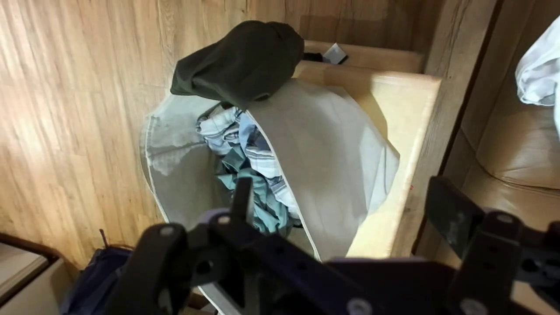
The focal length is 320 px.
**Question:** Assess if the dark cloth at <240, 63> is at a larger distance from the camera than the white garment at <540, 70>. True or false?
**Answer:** false

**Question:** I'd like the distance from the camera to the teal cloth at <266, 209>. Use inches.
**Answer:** 26.0 inches, roughly.

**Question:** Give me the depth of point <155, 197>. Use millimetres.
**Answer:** Around 561 millimetres.

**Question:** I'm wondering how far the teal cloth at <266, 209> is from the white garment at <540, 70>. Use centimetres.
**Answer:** approx 57.1 centimetres

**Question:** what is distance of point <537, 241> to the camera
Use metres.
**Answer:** 0.113 metres or so.

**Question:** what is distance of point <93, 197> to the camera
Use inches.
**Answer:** Estimated at 73.5 inches.

